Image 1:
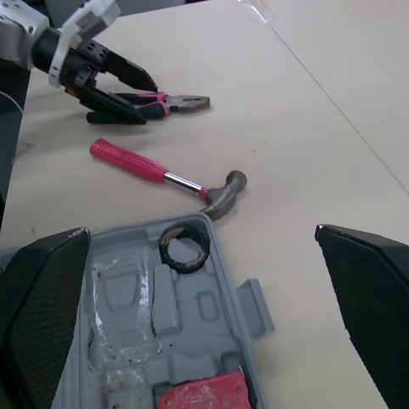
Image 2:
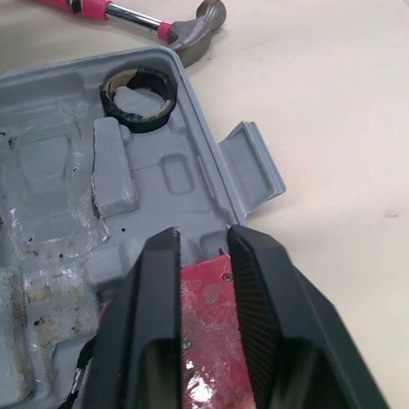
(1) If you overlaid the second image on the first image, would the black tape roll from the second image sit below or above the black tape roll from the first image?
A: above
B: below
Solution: A
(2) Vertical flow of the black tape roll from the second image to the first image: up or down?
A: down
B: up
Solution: A
